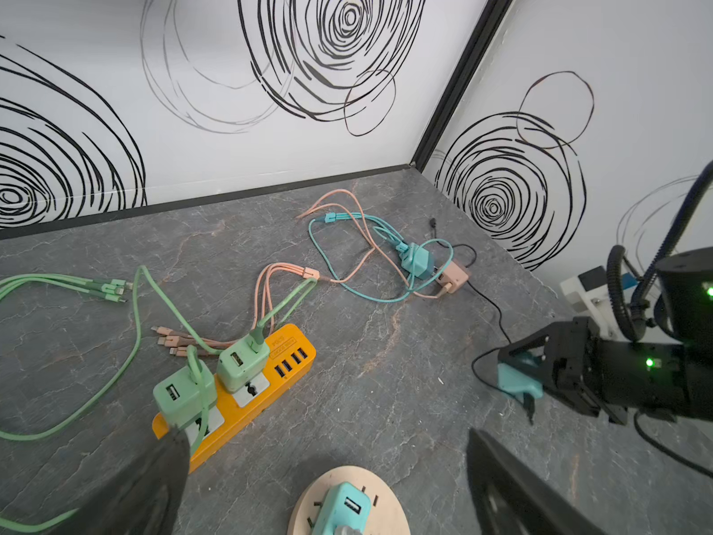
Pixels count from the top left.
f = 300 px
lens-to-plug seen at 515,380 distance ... 36.8 centimetres
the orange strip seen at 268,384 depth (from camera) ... 28.5 centimetres
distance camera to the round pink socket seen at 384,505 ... 25.9 centimetres
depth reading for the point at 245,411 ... 26.4 centimetres
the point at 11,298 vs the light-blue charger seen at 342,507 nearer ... the light-blue charger seen at 342,507
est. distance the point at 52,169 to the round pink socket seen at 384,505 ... 51.4 centimetres
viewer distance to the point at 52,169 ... 33.8 centimetres
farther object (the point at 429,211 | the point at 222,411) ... the point at 429,211
